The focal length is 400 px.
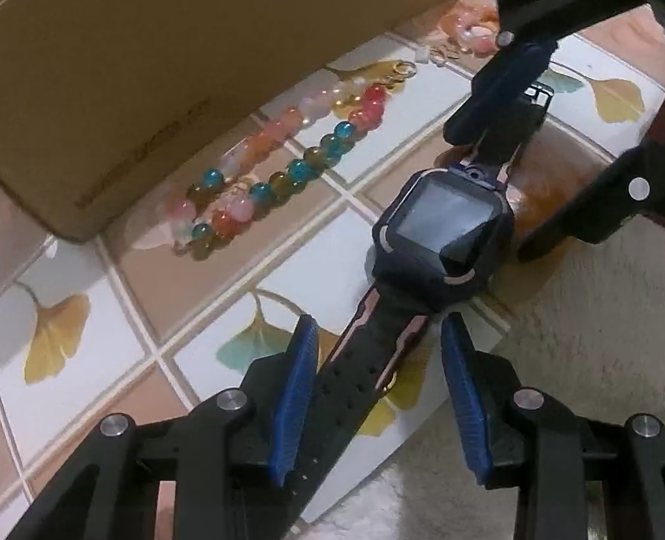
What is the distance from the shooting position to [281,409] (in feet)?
0.26

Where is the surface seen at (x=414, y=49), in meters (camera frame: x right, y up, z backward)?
(0.045, 0.126, -0.202)

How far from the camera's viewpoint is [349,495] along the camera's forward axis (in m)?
0.12

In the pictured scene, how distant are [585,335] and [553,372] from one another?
2.0cm

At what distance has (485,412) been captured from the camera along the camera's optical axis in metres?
0.07

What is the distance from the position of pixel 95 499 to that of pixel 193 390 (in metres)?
0.09

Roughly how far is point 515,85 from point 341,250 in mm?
98

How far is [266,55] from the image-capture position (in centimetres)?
17.5

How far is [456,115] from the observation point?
0.15m

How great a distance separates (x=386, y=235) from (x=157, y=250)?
101 millimetres

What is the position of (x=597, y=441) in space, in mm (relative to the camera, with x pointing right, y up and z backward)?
(50, -35, -61)

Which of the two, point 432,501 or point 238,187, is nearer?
point 432,501

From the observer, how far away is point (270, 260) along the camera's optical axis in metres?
0.15

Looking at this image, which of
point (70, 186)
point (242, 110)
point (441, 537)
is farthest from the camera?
point (242, 110)

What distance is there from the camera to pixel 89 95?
0.13 m

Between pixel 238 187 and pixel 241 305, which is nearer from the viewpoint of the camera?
pixel 241 305

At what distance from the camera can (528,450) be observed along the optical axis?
0.06 metres
